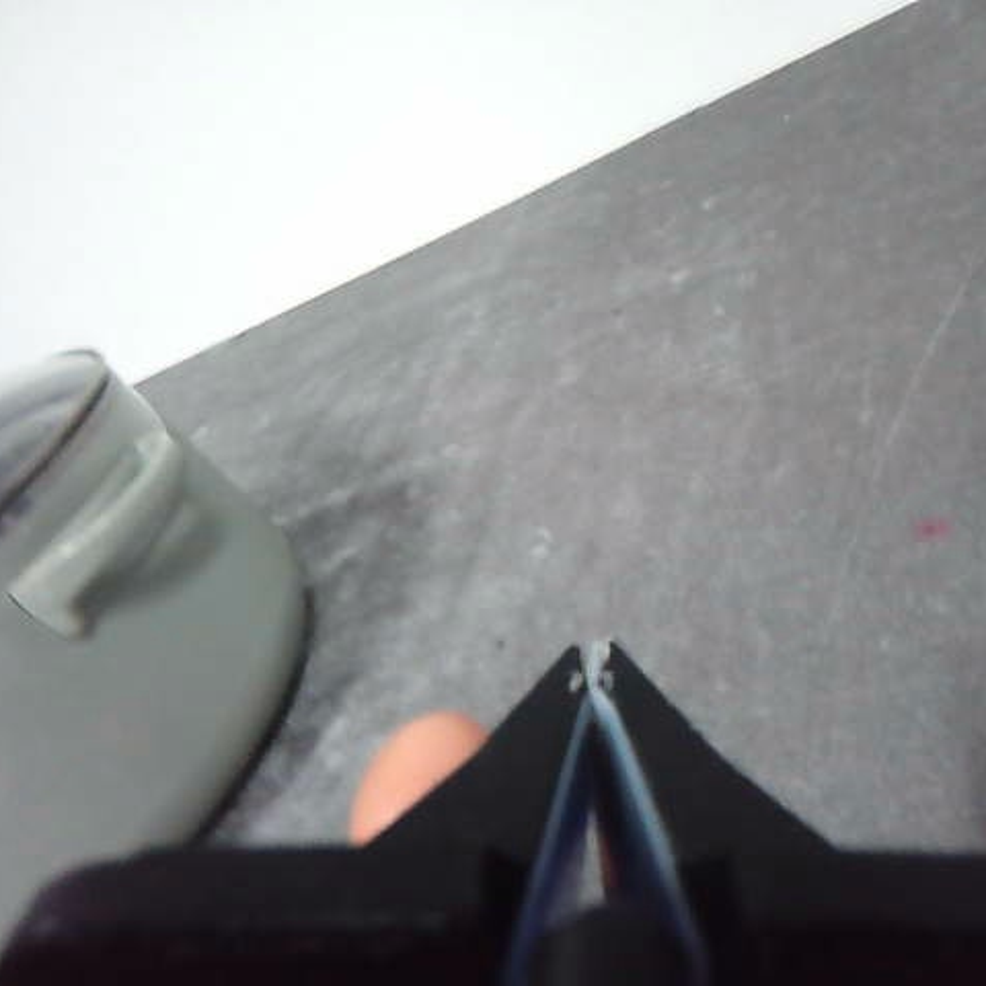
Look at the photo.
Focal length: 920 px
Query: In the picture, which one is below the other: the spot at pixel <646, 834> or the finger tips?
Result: the spot at pixel <646, 834>
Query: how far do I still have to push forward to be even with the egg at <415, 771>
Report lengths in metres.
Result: ~0.053 metres
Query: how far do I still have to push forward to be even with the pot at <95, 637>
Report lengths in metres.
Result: ~0.145 metres
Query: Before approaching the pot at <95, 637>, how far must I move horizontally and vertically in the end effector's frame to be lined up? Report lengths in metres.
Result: 0.158 metres to the left and 0.079 metres down
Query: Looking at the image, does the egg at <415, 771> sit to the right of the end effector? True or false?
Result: false
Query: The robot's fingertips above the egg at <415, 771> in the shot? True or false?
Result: true
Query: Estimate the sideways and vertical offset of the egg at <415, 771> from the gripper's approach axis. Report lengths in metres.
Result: 0.039 metres to the left and 0.059 metres down
